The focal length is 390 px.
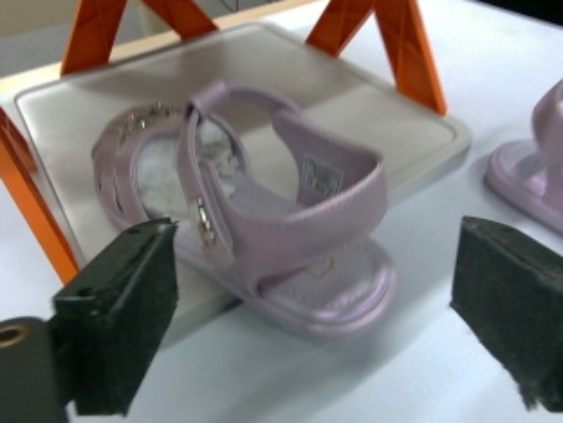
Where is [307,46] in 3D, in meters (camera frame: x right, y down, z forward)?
(0.023, -0.144, 0.341)

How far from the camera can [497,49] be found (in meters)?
0.35

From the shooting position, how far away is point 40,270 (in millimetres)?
196

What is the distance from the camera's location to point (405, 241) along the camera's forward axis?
0.661 feet

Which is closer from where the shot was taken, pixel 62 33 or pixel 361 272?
pixel 361 272

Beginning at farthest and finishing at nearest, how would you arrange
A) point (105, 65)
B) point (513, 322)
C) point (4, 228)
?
point (105, 65) → point (4, 228) → point (513, 322)

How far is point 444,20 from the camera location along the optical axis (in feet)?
1.32

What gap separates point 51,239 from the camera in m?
0.16

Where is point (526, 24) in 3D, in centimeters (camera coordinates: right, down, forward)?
(24.8, -19.0, 39.2)

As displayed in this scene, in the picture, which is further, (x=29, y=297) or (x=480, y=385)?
(x=29, y=297)

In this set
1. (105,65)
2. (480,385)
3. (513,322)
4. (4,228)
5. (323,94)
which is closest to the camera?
(513,322)

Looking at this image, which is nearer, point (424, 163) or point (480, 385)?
point (480, 385)

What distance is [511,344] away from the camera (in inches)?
3.12

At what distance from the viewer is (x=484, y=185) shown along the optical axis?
22.9 cm

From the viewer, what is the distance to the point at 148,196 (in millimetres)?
176

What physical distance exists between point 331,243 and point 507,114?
224mm

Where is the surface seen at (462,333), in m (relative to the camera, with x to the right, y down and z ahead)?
(0.078, 0.052, 0.166)

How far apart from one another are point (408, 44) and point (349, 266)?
0.531 ft

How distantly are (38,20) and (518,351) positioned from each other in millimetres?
1872

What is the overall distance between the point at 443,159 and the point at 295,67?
150 mm

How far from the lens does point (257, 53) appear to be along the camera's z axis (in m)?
0.34

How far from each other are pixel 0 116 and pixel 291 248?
169 mm

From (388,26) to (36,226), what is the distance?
0.24 meters
